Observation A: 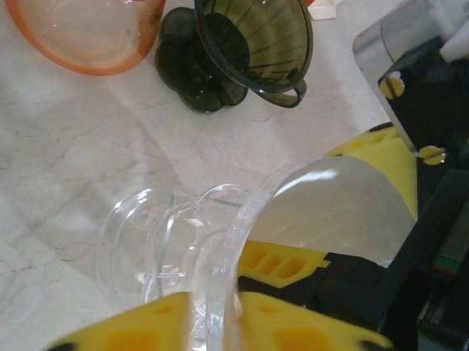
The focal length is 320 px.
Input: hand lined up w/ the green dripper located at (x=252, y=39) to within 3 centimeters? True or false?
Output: false
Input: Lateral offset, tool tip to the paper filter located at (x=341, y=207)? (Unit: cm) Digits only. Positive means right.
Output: 5.9
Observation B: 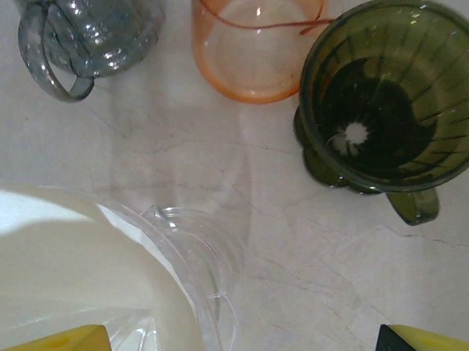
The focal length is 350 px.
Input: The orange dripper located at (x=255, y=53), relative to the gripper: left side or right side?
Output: right
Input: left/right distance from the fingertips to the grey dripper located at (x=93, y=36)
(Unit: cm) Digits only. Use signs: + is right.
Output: -10.1
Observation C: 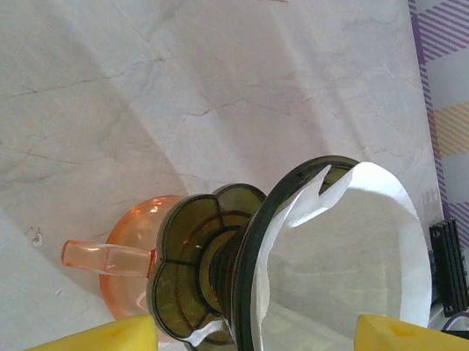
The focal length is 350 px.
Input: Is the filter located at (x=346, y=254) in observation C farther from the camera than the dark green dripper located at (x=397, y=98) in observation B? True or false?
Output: false
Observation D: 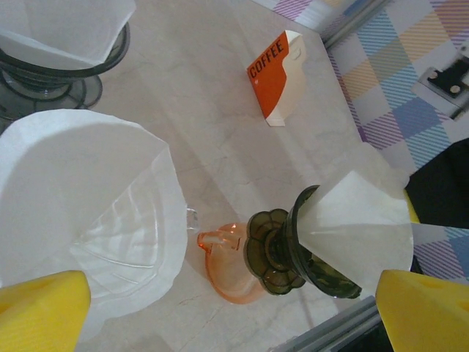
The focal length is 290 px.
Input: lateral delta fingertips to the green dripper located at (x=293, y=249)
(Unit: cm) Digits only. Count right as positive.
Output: 5.4
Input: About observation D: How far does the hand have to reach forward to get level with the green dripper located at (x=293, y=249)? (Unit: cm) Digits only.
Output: 12.8
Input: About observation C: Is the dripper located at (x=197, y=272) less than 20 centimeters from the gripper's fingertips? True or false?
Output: true
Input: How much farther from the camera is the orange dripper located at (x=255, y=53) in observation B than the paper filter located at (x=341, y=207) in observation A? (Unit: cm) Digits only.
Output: 12.6
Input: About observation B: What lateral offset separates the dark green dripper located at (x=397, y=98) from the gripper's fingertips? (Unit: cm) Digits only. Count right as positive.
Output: 10.6
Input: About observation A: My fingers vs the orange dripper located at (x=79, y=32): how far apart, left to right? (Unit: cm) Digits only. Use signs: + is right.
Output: -10.1
